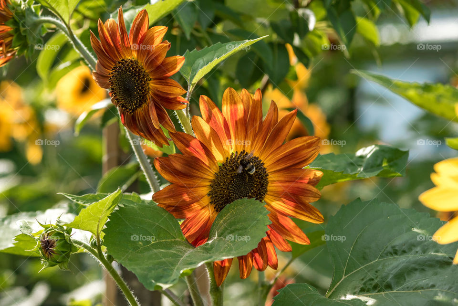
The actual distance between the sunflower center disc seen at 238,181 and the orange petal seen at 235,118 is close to 1.7 in.
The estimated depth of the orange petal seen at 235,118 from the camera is 18.6 in.
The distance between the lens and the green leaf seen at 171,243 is 17.8 in.
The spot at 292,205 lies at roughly 18.8 in from the camera.
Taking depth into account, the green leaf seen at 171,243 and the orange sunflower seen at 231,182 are 2.5 in apart.
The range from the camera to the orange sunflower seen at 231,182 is 19.1 in.
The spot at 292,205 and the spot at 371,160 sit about 4.0 in from each other.
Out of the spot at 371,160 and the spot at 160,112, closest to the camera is the spot at 160,112.
